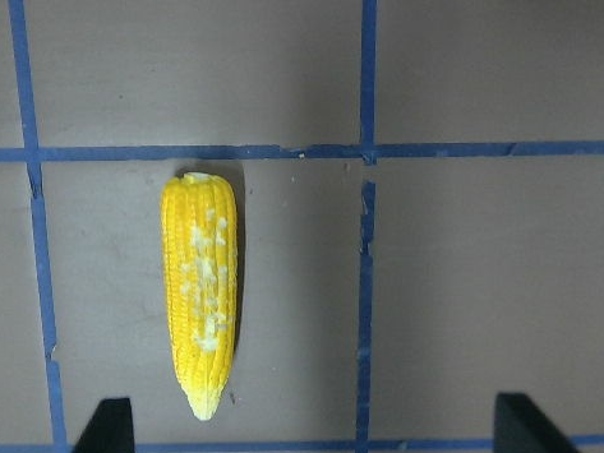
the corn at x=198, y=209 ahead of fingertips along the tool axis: 229 mm
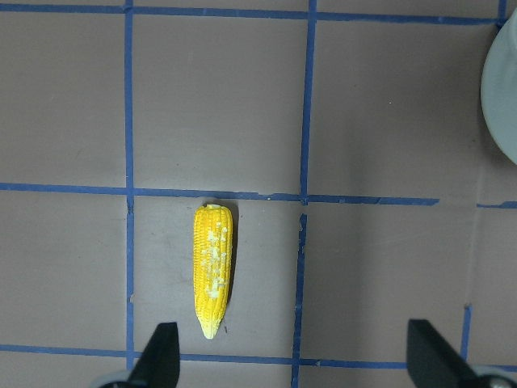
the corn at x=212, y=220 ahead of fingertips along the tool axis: 315 mm
